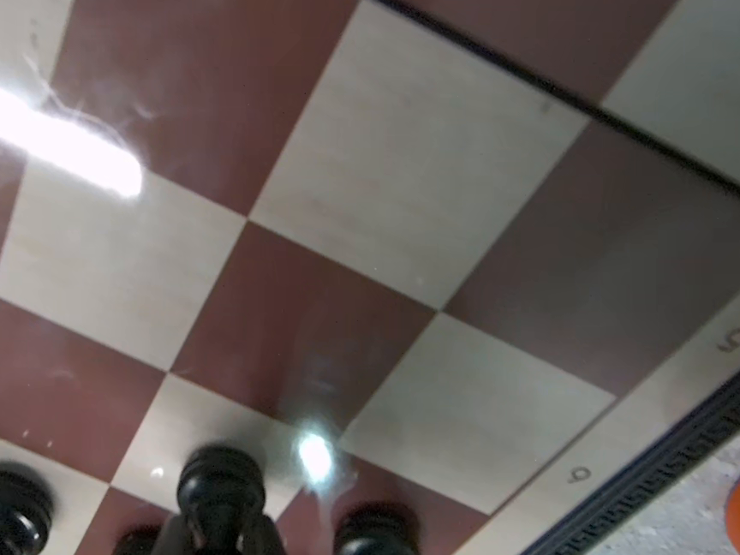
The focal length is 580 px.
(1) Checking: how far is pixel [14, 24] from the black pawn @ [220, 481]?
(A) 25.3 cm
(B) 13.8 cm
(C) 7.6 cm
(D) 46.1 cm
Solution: (C)
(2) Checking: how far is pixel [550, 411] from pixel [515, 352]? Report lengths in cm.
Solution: 1.3 cm
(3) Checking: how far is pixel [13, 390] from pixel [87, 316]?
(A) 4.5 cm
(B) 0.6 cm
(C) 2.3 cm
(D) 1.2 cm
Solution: (C)
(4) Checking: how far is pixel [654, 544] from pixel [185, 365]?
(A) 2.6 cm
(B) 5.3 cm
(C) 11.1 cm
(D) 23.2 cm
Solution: (C)
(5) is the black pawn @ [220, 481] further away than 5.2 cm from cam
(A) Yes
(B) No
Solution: (A)
